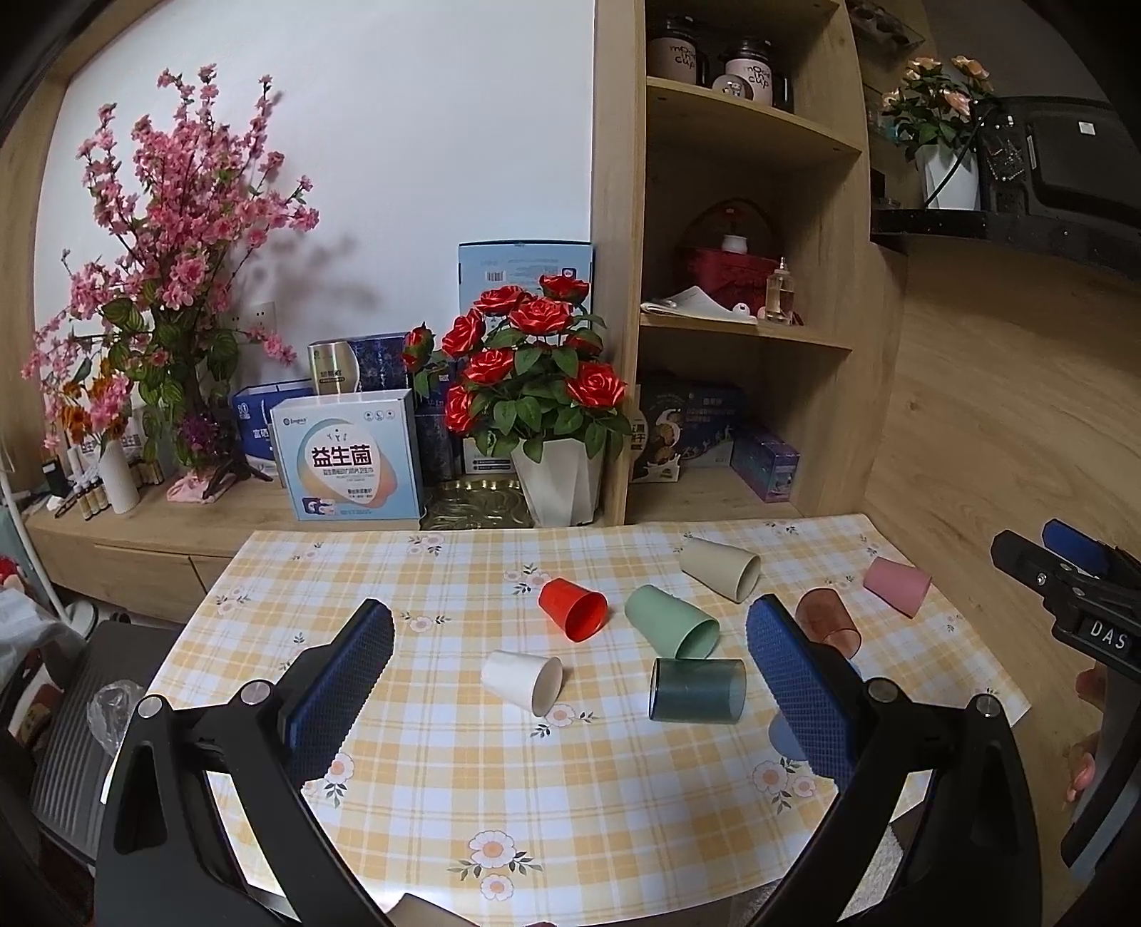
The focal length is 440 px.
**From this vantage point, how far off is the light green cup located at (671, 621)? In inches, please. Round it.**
Maybe 18 inches.

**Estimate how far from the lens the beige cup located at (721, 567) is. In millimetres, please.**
The depth is 561 millimetres.

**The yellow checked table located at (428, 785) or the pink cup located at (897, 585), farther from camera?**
The pink cup, I'd say.

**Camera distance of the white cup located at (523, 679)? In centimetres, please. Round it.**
Maybe 39 centimetres.

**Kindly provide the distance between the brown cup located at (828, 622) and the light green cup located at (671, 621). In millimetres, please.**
Looks like 199 millimetres.

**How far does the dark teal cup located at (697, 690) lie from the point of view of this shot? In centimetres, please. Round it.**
Looks like 37 centimetres.

